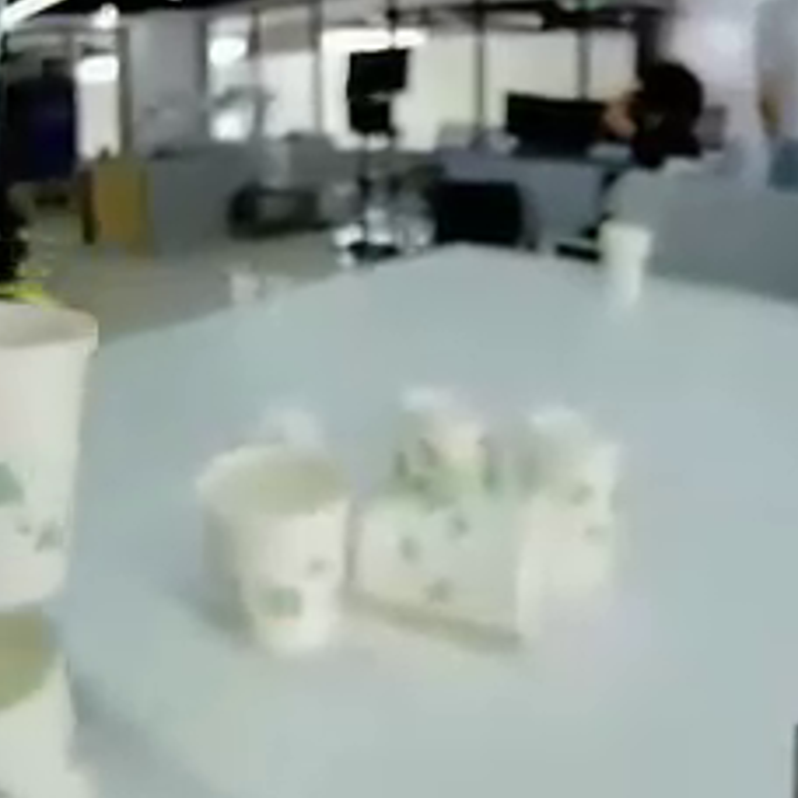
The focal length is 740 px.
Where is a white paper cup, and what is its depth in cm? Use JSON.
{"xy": [278, 502], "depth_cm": 33.5}
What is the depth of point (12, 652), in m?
0.228
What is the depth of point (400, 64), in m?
4.413
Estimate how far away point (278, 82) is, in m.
5.674
